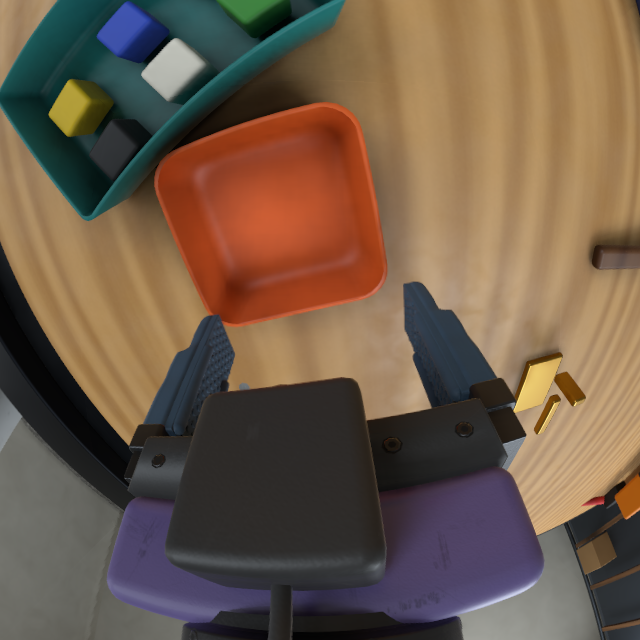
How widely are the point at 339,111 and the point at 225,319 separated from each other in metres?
0.134

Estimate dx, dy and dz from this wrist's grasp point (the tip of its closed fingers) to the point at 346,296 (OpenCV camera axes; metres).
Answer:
(0.019, -0.014, 0.018)

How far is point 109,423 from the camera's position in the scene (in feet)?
0.979

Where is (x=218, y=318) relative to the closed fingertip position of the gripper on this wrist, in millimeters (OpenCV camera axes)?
(-49, -1, -6)

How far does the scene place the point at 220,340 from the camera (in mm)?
150

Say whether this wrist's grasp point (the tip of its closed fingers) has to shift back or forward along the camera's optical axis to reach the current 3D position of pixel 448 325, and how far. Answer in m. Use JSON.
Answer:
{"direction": "back", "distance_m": 0.047}

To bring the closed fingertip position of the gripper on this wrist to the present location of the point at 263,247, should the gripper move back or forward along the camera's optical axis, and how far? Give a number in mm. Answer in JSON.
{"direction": "forward", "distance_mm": 31}

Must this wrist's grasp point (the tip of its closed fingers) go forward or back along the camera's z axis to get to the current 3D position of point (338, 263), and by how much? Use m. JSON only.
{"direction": "forward", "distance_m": 0.036}

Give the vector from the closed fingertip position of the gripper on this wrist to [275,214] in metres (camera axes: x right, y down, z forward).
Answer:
(-0.024, -0.065, 0.019)

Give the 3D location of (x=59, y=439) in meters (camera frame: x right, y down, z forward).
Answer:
(-0.341, 0.157, 0.275)

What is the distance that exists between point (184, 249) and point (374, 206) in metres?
0.105

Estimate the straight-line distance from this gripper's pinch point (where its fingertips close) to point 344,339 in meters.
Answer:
0.081

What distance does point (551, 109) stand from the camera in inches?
5.24

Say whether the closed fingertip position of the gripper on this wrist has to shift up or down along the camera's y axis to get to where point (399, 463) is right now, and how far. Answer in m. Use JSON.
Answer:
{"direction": "down", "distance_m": 0.031}

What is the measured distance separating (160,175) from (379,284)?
0.442 ft

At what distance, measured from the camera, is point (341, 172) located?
0.162 m

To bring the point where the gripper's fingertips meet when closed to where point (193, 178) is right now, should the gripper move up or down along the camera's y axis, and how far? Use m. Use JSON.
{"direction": "up", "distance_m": 0.085}

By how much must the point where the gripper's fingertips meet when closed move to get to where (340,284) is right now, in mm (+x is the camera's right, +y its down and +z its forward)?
(16, -22, 27)

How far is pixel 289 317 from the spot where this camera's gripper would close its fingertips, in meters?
0.066

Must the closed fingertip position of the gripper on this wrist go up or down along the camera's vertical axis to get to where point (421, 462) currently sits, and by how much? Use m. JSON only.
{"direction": "down", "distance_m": 0.030}
